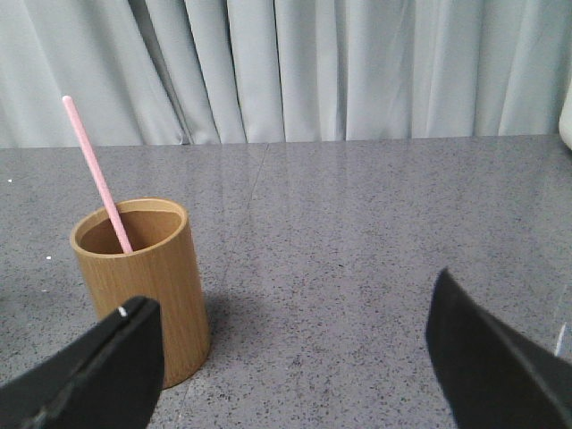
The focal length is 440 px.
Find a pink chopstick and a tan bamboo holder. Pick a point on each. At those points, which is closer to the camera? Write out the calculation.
Pink chopstick: at (96, 173), depth ≈ 34.2 cm
Tan bamboo holder: at (147, 281), depth ≈ 30.0 cm
Depths: 30.0 < 34.2
Closer to the camera: tan bamboo holder
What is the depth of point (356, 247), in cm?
50.2
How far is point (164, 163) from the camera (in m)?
0.746
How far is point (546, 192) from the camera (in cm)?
58.1
